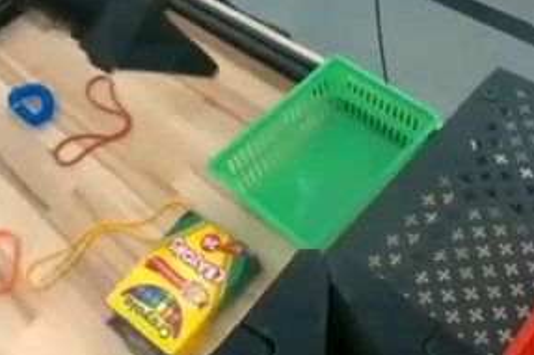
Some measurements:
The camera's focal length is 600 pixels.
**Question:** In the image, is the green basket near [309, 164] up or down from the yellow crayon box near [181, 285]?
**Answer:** Up

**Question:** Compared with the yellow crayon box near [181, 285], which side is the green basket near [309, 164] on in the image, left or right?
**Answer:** Right

